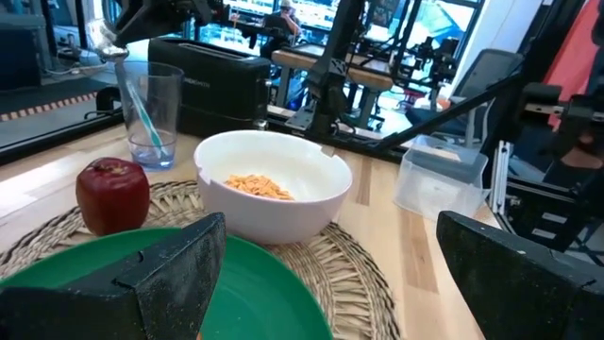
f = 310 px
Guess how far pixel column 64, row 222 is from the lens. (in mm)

331 mm

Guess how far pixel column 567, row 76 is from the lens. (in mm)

2953 mm

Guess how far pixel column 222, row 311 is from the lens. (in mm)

270 mm

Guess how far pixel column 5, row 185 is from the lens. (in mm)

373 mm

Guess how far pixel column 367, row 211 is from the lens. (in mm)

492 mm

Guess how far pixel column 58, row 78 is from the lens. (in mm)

3188 mm

